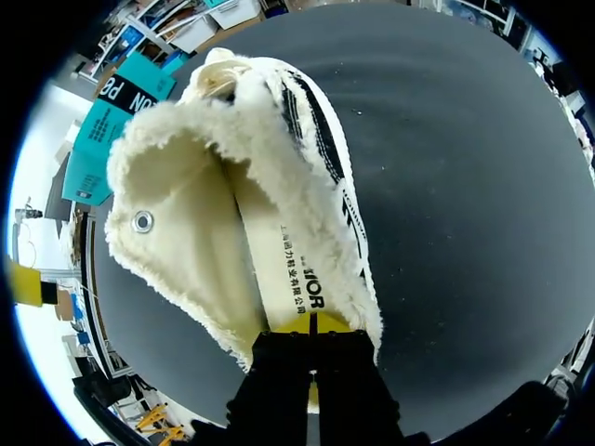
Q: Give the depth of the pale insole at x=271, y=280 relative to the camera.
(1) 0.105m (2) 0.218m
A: (1)
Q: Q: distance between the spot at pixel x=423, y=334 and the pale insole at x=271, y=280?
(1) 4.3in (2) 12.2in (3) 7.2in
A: (1)
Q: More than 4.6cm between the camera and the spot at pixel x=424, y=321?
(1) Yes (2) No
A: (1)
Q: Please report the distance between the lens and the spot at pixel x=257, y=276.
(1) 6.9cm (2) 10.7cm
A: (2)
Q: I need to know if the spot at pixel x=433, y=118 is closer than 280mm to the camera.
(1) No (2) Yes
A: (2)
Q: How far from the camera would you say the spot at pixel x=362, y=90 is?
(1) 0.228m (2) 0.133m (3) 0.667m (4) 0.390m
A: (2)
